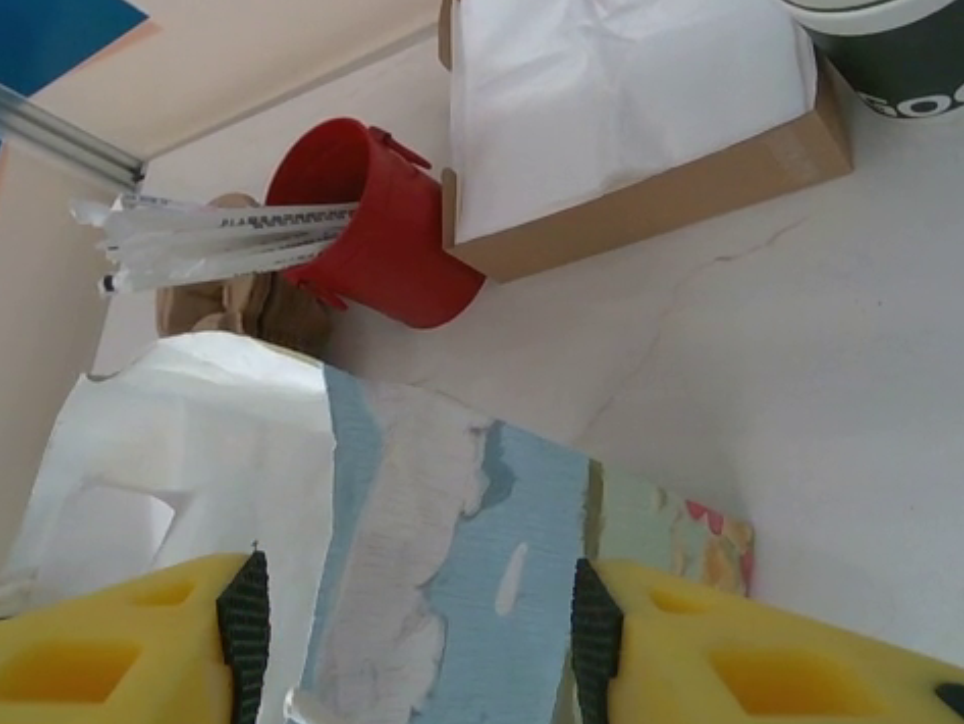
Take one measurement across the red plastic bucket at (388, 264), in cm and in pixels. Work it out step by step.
Physical span ≈ 13.5 cm
Opposite edges: (314, 129), (407, 324)
Span in the image = √((407 − 314)² + (324 − 129)²) = 216 px
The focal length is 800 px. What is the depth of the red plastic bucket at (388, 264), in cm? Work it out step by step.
Distance from the camera = focal length × physical span / span in the image = 800 × 13.5 / 216 = 50.0 cm
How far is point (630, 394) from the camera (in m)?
0.416
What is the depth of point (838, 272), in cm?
36.7
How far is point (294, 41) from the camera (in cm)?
71.0
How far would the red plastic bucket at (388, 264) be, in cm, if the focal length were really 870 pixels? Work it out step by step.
Distance from the camera = focal length × physical span / span in the image = 870 × 13.5 / 216 = 54.4 cm
